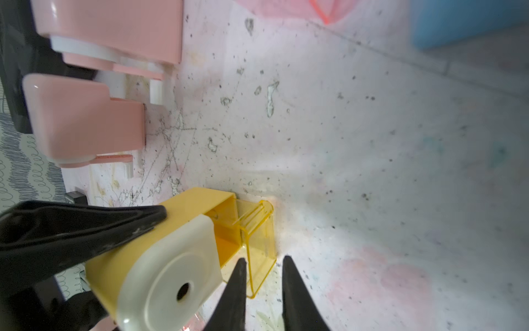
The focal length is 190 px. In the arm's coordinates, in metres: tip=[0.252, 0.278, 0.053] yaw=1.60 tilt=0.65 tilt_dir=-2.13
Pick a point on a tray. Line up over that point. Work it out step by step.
Tray: at (257, 229)
Spot straight below the gripper: (294, 233)
Offset right in the picture ≈ -0.019 m
Offset up in the picture ≈ 0.006 m
Picture right, in the arm's axes = (cos(yaw), sin(yaw)) = (cos(1.60), sin(1.60)) = (-0.029, 1.000)
Picture up, in the arm's axes = (-sin(yaw), cos(yaw)) = (-1.000, -0.029)
Move = offset right × picture right + offset up × picture up = -0.019 × (-0.029, 1.000) + 0.006 × (-1.000, -0.029) = (-0.005, -0.019) m
New position = tip + move = (0.252, 0.278) + (-0.005, -0.019) = (0.247, 0.259) m
Distance to move = √((-0.005)² + (-0.019)²) = 0.01965 m
Lined up before the move (within 0.02 m)? 0.01965 < 0.02, so yes
